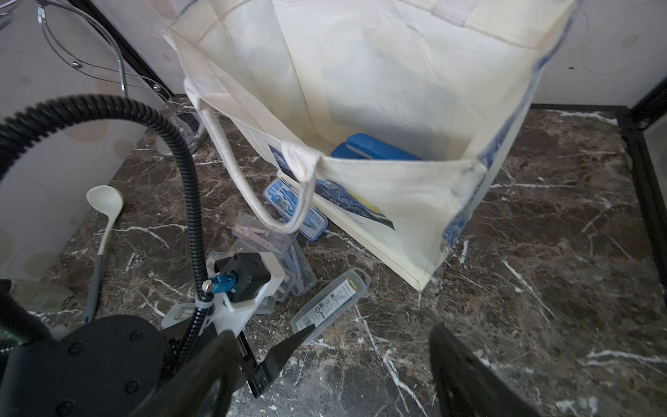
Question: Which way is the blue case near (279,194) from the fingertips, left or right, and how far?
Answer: left 11.3 cm

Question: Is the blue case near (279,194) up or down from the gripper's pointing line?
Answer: down

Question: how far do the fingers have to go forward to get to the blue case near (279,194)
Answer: 37.4 cm

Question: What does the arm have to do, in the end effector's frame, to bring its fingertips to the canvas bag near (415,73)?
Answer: right 9.6 cm; up 9.7 cm; forward 25.0 cm

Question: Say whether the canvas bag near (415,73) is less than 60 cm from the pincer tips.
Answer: yes

